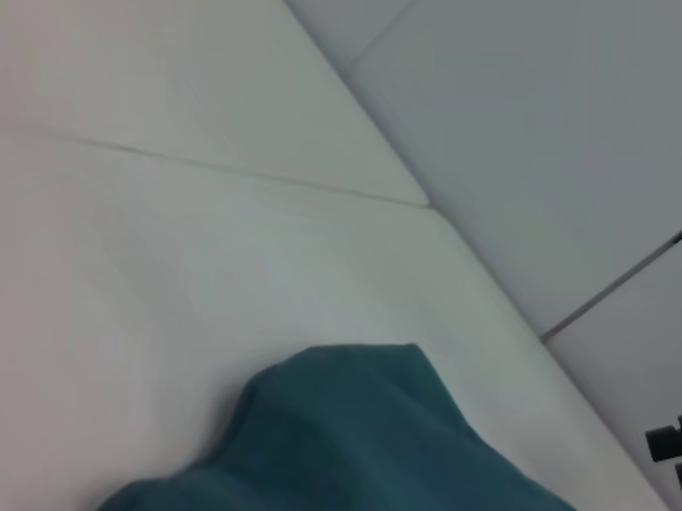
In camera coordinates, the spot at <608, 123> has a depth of 0.818 m.
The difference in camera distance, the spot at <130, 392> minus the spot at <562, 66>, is -0.466 m.
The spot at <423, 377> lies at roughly 0.557 m from the camera.
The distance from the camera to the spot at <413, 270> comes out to 0.726 m.
